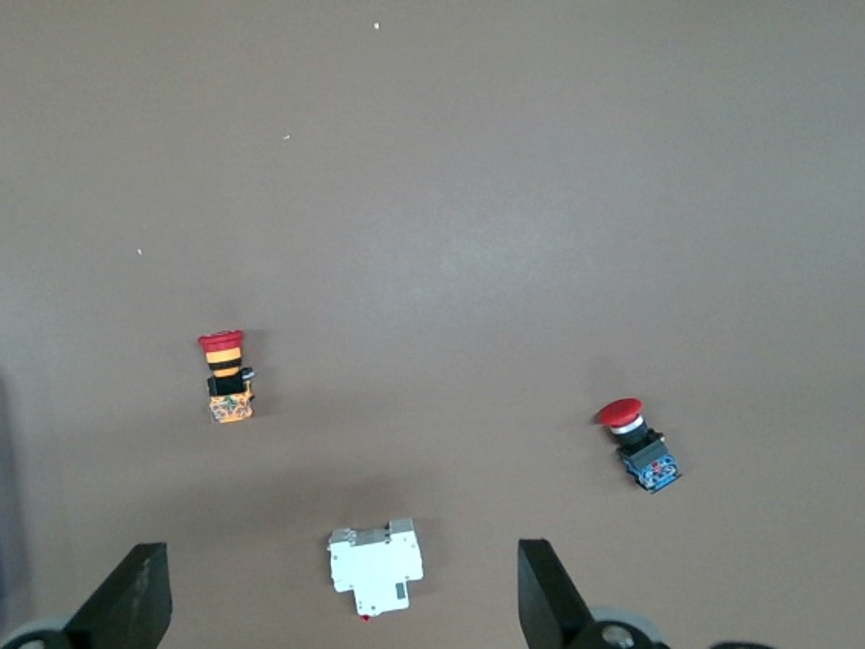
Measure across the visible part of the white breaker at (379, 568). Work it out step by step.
Real size ≈ 7.6 cm
Edges: (333, 576), (421, 562)
Apparent size = √((421 − 333)² + (576 − 562)²) = 89 px
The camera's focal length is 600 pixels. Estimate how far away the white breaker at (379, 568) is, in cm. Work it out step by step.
Distance from the camera = focal length × real size / apparent size = 600 × 7.6 / 89 = 51.2 cm
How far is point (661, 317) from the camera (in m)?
0.538
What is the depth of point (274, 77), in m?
0.528
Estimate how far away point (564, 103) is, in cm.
53.2
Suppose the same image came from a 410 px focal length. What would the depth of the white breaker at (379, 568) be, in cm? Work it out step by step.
Distance from the camera = focal length × real size / apparent size = 410 × 7.6 / 89 = 35.0 cm
